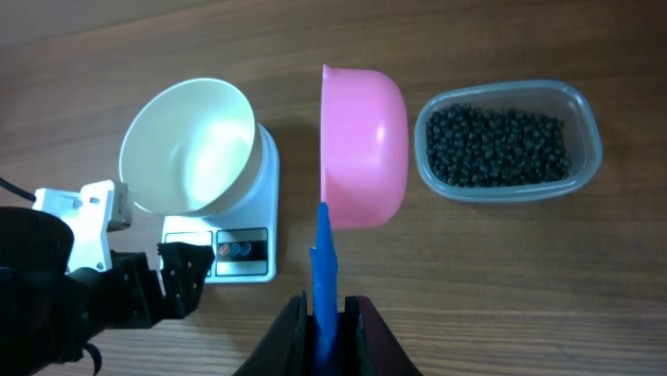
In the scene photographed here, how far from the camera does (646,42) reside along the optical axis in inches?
15.92

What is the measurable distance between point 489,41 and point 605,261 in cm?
29.4

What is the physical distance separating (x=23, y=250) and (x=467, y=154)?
35.3 cm

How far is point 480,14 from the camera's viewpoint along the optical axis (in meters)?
0.468

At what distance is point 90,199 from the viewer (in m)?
0.291

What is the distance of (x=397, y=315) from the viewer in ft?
1.201

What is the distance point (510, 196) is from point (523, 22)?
0.277m

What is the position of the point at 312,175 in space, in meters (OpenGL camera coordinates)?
(-0.027, 0.016, -0.443)

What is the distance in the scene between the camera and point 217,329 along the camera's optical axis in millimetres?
404

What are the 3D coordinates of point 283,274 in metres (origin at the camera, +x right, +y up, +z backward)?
(-0.060, -0.103, -0.408)

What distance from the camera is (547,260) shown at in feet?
1.155

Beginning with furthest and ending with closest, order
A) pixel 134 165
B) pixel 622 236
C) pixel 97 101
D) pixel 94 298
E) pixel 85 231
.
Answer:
1. pixel 97 101
2. pixel 134 165
3. pixel 622 236
4. pixel 85 231
5. pixel 94 298

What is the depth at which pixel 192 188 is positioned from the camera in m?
0.432

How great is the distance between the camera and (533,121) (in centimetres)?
36.4

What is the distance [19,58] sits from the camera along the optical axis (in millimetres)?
673

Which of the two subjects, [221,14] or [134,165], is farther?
[221,14]

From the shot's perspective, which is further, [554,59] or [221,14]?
[221,14]

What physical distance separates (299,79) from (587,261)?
41.2 cm

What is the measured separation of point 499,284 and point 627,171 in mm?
183

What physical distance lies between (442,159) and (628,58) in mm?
276

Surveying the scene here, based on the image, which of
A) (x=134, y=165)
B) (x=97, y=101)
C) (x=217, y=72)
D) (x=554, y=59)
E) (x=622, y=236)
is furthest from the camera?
(x=97, y=101)

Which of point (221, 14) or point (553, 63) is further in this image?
point (221, 14)

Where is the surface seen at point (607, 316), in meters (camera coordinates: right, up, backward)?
(0.260, -0.122, -0.325)
